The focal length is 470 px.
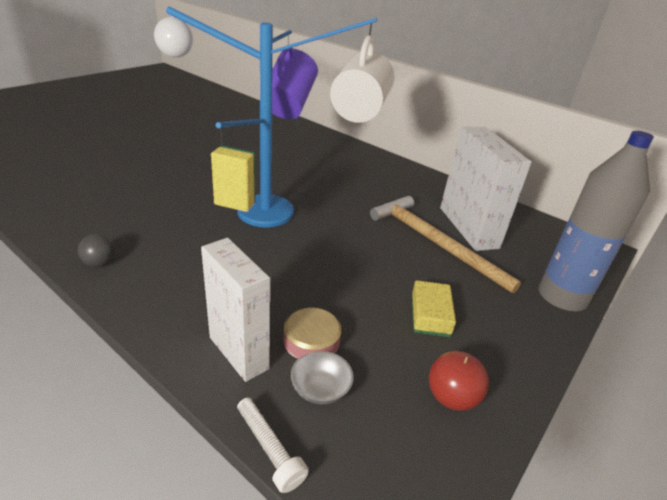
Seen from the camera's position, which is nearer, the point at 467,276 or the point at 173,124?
the point at 467,276

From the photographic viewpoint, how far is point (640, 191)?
692mm

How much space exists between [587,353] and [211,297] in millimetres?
1666

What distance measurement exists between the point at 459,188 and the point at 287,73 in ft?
1.399

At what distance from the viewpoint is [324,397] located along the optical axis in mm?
630

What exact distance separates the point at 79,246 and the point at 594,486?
149.7cm

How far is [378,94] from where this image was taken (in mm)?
751

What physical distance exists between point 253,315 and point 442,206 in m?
0.634

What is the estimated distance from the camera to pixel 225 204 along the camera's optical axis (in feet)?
2.489

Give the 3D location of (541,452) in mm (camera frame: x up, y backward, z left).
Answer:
(-625, -1439, -641)

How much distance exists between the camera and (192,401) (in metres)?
0.612

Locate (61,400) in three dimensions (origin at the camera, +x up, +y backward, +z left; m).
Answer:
(-0.464, -1.442, 0.840)

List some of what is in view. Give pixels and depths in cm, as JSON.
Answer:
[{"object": "ball", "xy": [173, 37], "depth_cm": 81.6}, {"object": "box", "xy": [238, 307], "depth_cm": 57.4}, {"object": "sponge", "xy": [433, 309], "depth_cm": 74.7}, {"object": "can", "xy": [311, 332], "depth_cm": 68.3}]

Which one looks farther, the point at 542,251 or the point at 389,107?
the point at 389,107

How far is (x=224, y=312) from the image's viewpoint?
61.8cm

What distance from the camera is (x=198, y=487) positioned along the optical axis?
126.4 cm

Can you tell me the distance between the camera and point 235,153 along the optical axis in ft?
2.356

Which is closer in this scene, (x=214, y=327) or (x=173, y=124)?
(x=214, y=327)
